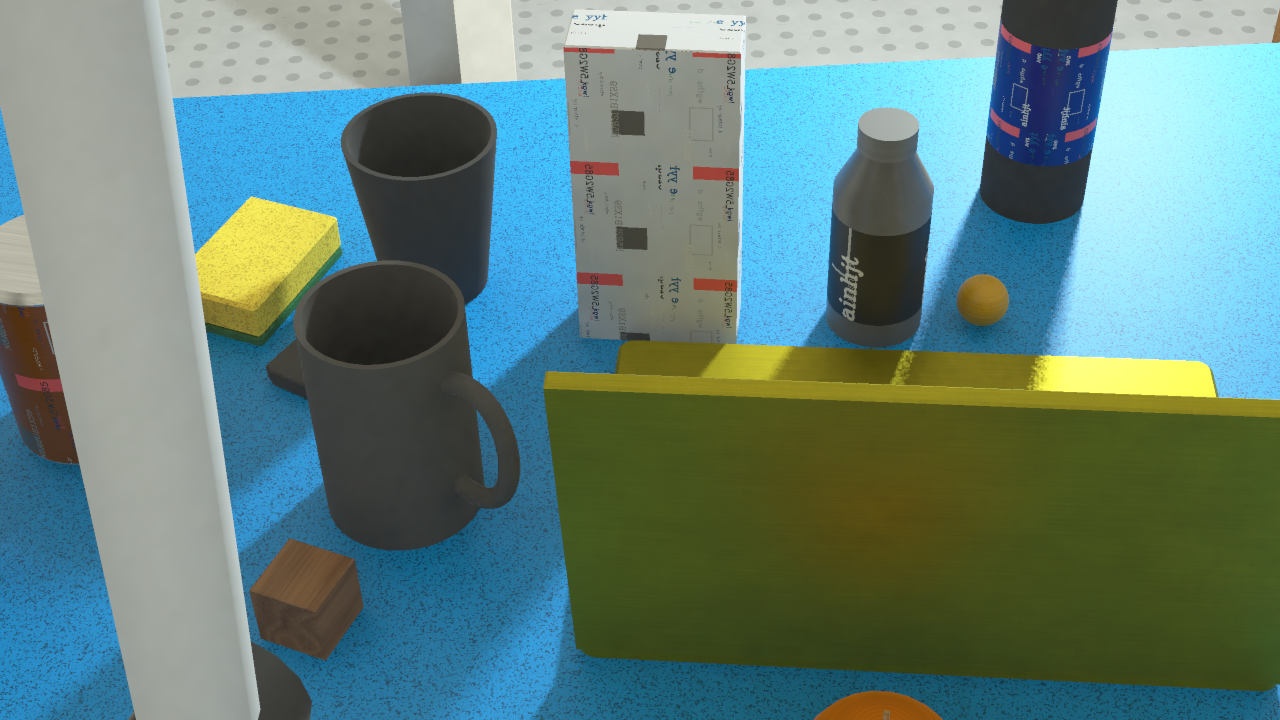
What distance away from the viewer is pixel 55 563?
2.805 ft

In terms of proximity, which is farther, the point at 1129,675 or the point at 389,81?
the point at 389,81

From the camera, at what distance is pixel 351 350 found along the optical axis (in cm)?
86.1

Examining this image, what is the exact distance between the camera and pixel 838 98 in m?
1.140

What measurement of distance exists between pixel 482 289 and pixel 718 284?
14.4cm

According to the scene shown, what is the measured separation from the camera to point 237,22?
282.4cm

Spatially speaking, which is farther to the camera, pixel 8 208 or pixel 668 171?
pixel 8 208

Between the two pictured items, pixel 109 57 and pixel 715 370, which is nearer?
pixel 109 57

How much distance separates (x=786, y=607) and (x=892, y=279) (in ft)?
0.771

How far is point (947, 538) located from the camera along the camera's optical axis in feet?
2.322

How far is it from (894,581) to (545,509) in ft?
0.671

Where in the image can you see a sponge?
[263,267]

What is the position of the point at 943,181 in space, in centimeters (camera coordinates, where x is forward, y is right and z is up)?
(107.0, 17.9, 10.5)

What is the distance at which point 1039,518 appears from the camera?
2.271ft

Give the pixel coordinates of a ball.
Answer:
(982,300)

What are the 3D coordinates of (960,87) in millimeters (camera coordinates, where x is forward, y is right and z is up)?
(1146, 202, 172)

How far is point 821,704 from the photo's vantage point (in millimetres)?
783

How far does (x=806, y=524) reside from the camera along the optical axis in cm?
70.8

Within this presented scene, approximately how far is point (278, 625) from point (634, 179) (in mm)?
276
